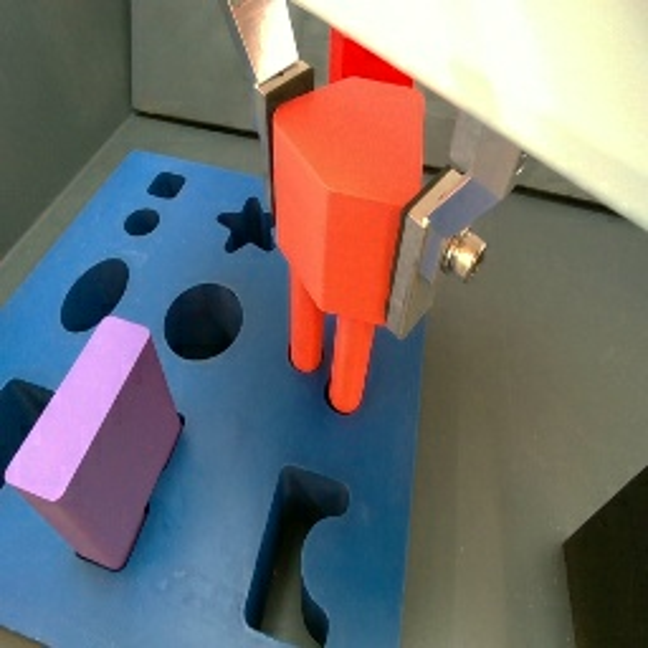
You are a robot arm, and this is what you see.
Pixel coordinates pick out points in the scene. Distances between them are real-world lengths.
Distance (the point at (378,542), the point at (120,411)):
10.7 cm.
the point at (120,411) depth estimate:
13.8 cm.
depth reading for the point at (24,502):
16.6 cm.
